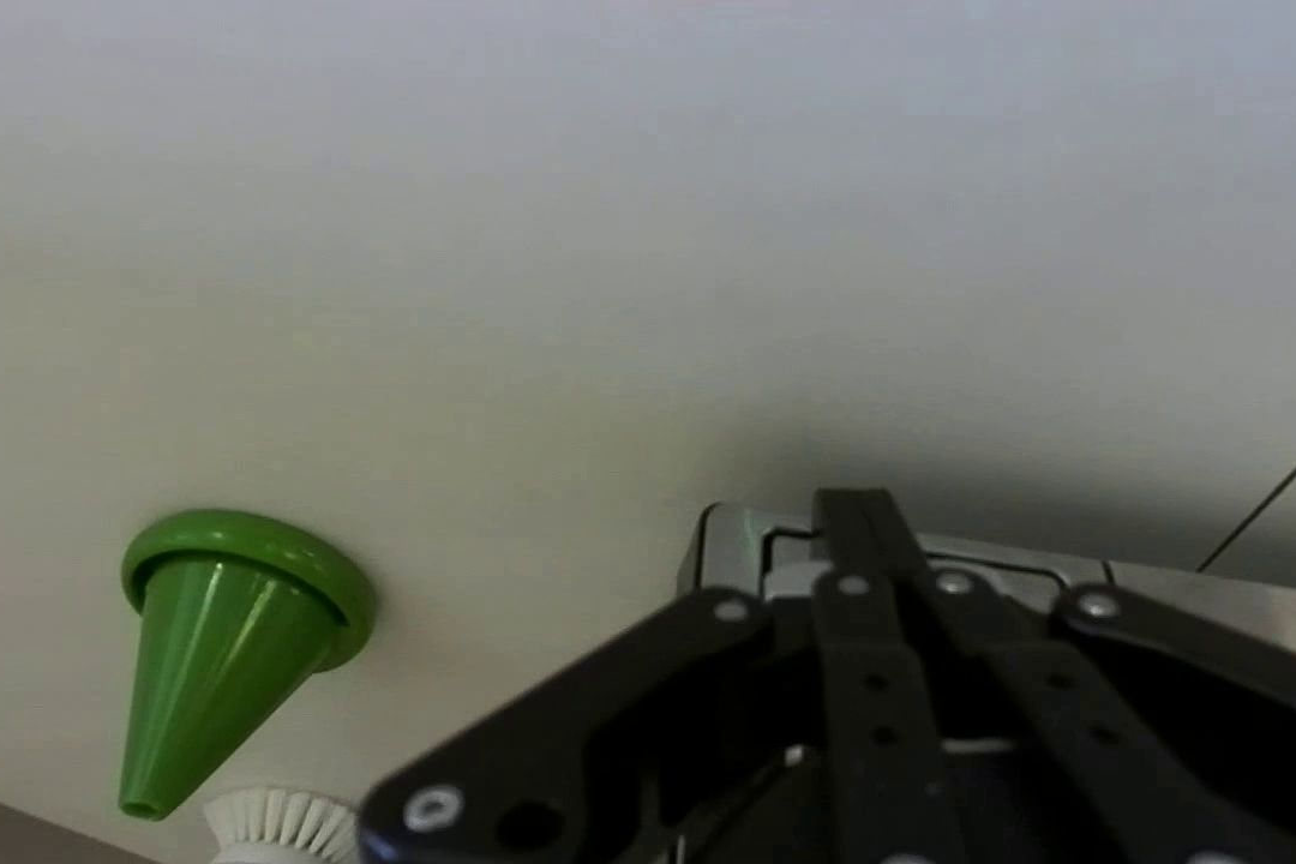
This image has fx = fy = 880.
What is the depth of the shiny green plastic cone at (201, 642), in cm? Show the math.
True span ≈ 6.3 cm
Endpoints: (124, 553), (267, 719)
Span in the image = sqrt((267 - 124)^2 + (719 - 553)^2) = 219 px
Depth = focal length * true span / span in the image = 880 * 6.3 / 219 = 25.3 cm
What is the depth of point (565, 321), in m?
0.189
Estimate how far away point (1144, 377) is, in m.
0.185
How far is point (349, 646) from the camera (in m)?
0.273
